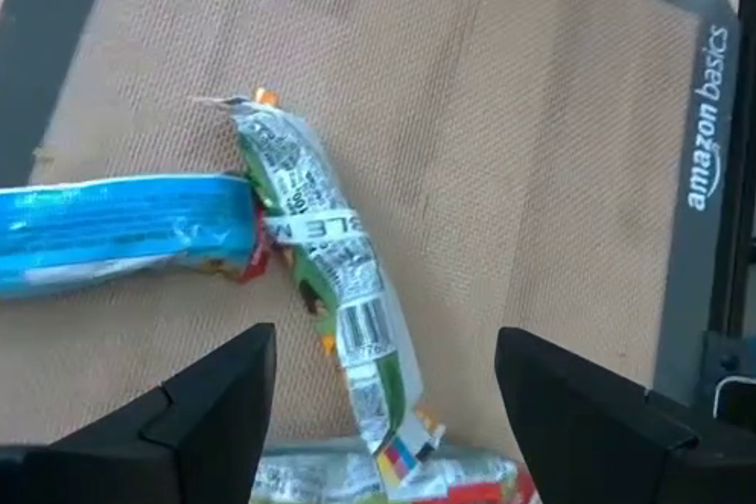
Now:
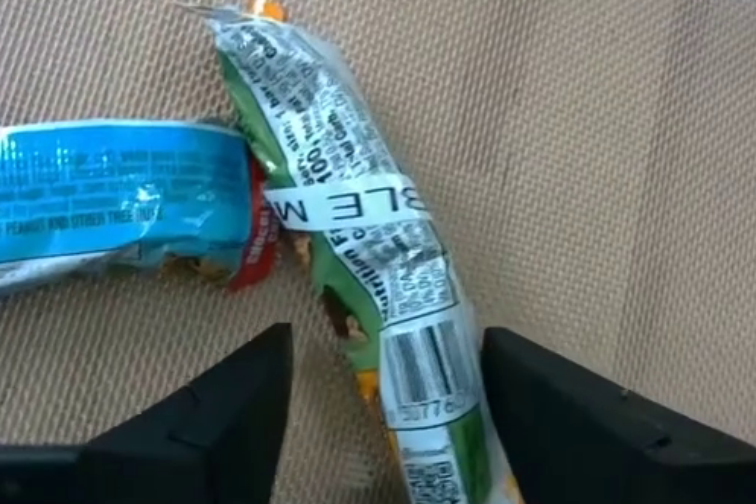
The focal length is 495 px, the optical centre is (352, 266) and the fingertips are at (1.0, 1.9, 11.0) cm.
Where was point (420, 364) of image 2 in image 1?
[360, 325]
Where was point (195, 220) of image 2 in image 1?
[220, 236]
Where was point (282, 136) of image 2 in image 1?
[276, 184]
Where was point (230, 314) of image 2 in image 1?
[238, 298]
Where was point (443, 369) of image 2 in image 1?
[374, 327]
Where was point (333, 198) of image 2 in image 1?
[308, 223]
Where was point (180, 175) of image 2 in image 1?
[211, 209]
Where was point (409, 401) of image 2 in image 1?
[354, 347]
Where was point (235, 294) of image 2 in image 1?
[242, 285]
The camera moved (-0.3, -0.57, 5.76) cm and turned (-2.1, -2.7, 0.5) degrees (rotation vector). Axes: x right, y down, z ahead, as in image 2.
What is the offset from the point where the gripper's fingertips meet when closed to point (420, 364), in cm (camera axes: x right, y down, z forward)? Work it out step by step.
Same point in image 1: (360, 325)
Lens distortion: small
Without the rotation = (360, 325) rotated by (2.1, 2.7, -0.5) degrees = (384, 307)
Parallax in y = 307 - 364 = -57 px
Pixels from centre = 307 - 266 = 41 px
Depth = (focal length × move down - pixels from centre × move ahead) / parallax = (495 × (-0.57) - 41 × 5.76) / (-57) = (-282.15 - 236.16) / (-57) = -518.31 / (-57) = 9.1 cm
Right of the camera = (x - centre x) × depth / focal length = (420 - 352) × 9.1 / 495 = 1.3 cm
Down from the camera = (y - centre y) × depth / focal length = (364 - 266) × 9.1 / 495 = 1.8 cm
Offset = (right, down, depth) - fingertips = (1.3, 1.8, 9.1) - (1.0, 1.9, 11.0) = (0.3, -0.1, -1.9) cm
If I closed now, would that point be between the fingertips? yes
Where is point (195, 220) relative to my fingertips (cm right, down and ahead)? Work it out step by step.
Same point in image 1: (220, 236)
Lens distortion: small
Without the rotation = (220, 236) rotated by (2.1, 2.7, -0.5) degrees = (244, 219)
Parallax in x = 244 - 195 = 49 px
Pixels from centre = 244 - 352 = -108 px
Depth = (focal length × move right - pixels from centre × move ahead) / parallax = (495 × (-0.3) - (-108) × 5.76) / 49 = (-148.5 - (-622.08)) / 49 = 473.58 / 49 = 9.7 cm
Right of the camera = (x - centre x) × depth / focal length = (195 - 352) × 9.7 / 495 = -3.1 cm
Down from the camera = (y - centre y) × depth / focal length = (220 - 266) × 9.7 / 495 = -0.9 cm
Offset = (right, down, depth) - fingertips = (-3.1, -0.9, 9.7) - (1.0, 1.9, 11.0) = (-4.1, -2.8, -1.3) cm
If I closed now, would that point be between the fingertips? no
